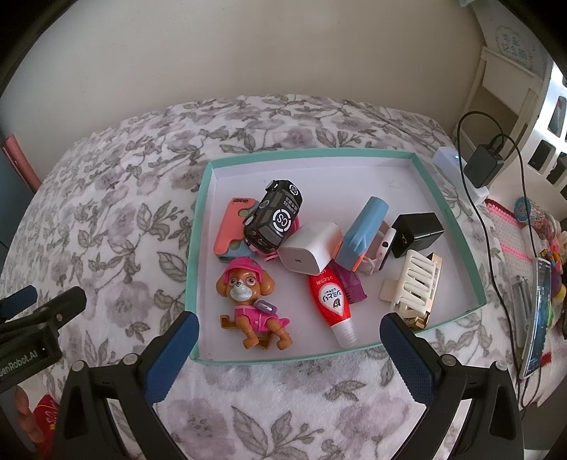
| the blue case @ [365, 234] span across | 2 centimetres. |
| foreground pick, the white power strip @ [457, 170] vs the white charger cube @ [312, 253] | The white charger cube. |
